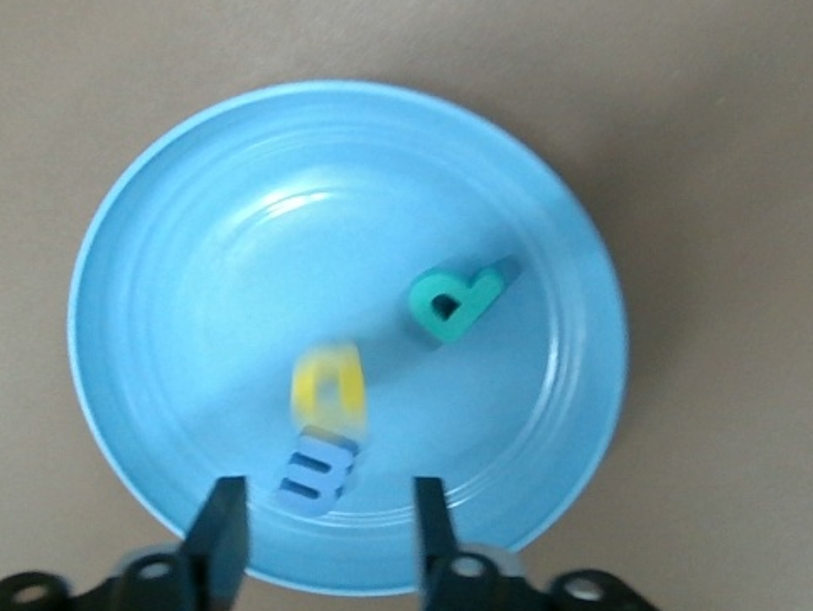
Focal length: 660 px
**Compute the lateral displacement of the blue plate at <272, 232> from the center of the fingertips. (Unit: millimeters) Just the number. Positive means left.**
+25

**Tell me how much farther the gripper must advance to line up with the blue plate at <272, 232>. (Unit: millimeters) Just the number.**
80

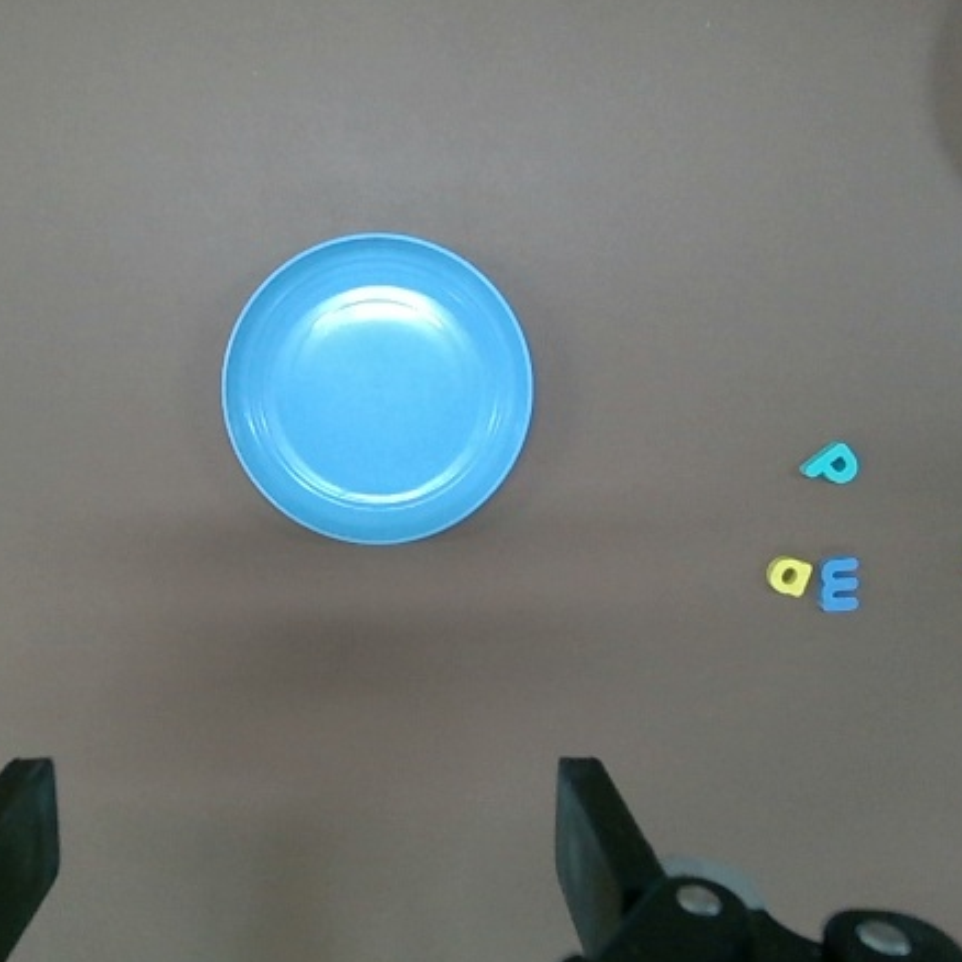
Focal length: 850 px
**Compute the lateral displacement of the blue plate at <378, 363> from the center of the fingertips. (Unit: millimeters) Just the number. Count left as positive.**
-20

**Tell me how much farther the gripper must advance to line up with the blue plate at <378, 363>. (Unit: millimeters) Just the number.**
401

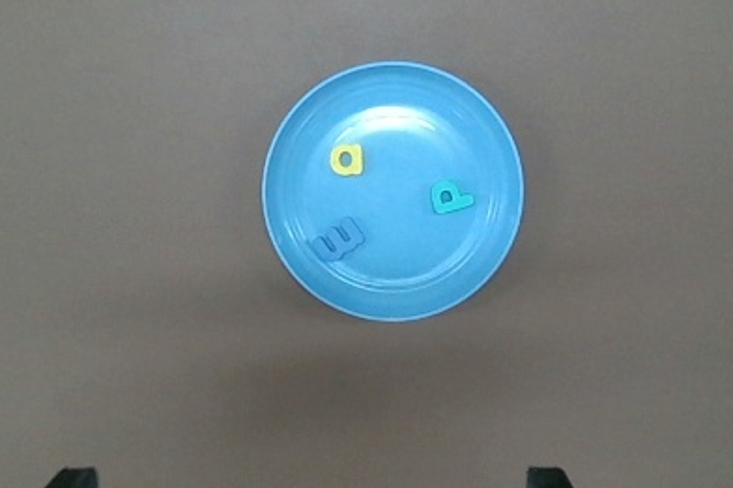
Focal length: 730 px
**Compute the lateral displacement of the blue plate at <395, 193> from the center of the fingertips. (Unit: millimeters) Just the number. Positive means left.**
-36

**Tell me how much farther the gripper must advance to line up with the blue plate at <395, 193>. (Unit: millimeters) Just the number.**
408

